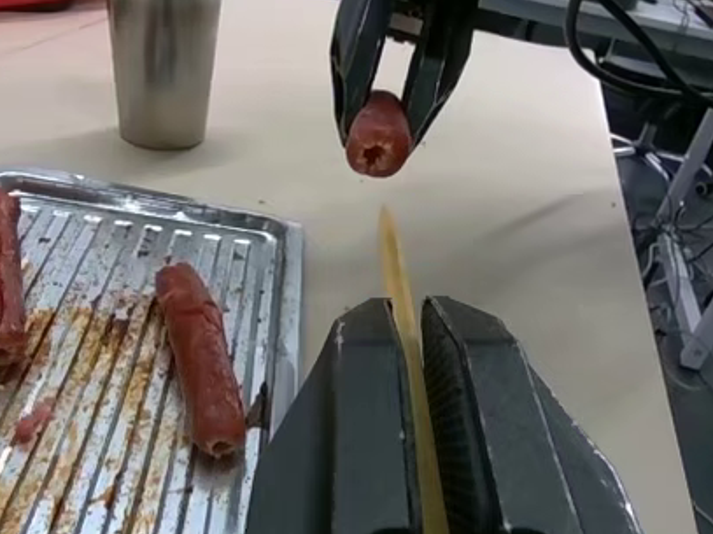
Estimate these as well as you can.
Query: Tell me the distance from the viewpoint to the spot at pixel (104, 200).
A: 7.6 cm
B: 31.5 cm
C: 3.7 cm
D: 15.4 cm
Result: B
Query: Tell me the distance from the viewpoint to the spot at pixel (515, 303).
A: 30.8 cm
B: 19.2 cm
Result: A
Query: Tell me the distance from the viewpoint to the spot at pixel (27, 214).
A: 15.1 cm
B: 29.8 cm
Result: B
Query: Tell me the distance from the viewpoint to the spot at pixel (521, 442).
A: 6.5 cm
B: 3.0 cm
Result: A
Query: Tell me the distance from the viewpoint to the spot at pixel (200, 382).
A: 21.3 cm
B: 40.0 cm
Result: A
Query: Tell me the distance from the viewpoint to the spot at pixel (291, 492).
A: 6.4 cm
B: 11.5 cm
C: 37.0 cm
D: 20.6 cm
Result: A
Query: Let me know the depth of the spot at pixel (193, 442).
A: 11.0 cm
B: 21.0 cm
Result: B
